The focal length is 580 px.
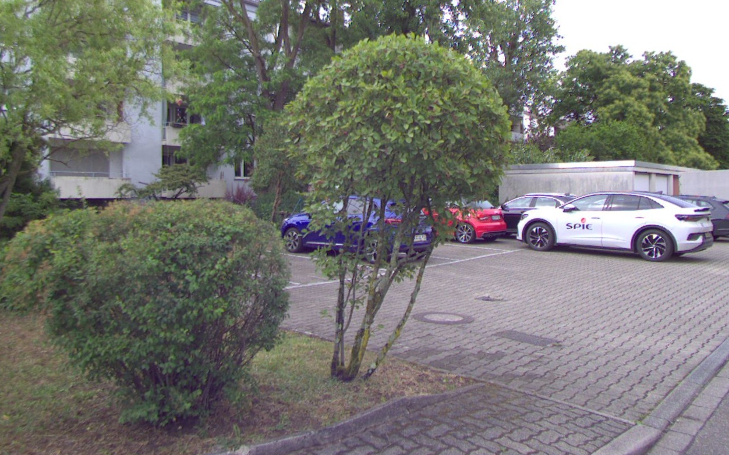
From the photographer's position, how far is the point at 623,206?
14208mm

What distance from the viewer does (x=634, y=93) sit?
1811 inches

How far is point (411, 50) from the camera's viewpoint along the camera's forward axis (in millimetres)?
3934

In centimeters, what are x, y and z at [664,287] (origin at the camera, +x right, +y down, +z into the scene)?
(481, 92, 968)

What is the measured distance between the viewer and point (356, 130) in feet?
12.5

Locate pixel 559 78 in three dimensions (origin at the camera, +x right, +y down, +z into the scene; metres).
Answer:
(18.52, -13.72, 55.46)

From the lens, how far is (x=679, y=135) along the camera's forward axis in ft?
150

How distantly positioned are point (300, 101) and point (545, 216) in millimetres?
12156

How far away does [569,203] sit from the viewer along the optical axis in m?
15.0

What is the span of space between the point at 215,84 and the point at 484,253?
1363 centimetres

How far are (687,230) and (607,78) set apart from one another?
37858 millimetres

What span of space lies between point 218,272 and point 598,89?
44445mm

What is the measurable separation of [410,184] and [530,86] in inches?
1777

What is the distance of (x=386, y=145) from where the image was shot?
3.70m

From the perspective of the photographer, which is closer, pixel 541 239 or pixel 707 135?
pixel 541 239

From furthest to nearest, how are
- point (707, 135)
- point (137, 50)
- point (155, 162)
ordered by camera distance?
point (707, 135), point (155, 162), point (137, 50)

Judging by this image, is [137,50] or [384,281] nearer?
[137,50]

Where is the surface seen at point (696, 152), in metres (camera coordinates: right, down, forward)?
(24.31, -5.37, 43.63)

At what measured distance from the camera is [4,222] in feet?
34.0

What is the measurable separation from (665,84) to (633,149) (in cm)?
1148

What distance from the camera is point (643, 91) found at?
45600 mm

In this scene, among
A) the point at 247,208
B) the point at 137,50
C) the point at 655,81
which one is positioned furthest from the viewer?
the point at 655,81
